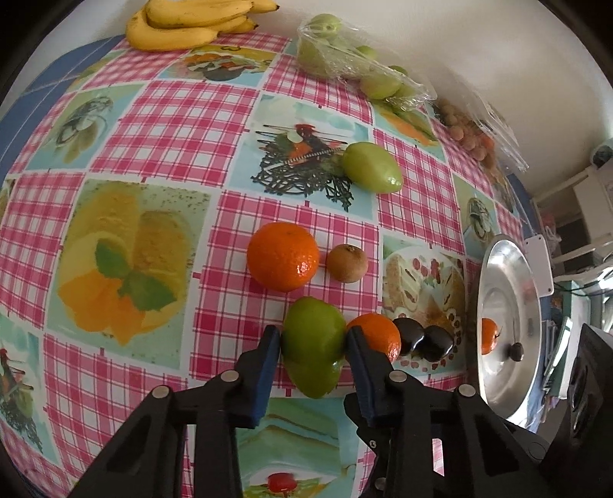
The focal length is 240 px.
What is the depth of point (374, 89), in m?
0.217
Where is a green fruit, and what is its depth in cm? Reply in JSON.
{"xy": [369, 165], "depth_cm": 16.0}
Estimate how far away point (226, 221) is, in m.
0.145
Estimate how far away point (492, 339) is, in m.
0.173
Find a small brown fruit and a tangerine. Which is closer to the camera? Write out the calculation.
Small brown fruit: pixel (345, 261), depth ~ 14.3 cm
Tangerine: pixel (282, 251), depth ~ 12.1 cm
Compare the depths: 12.1 < 14.3
Closer to the camera: tangerine
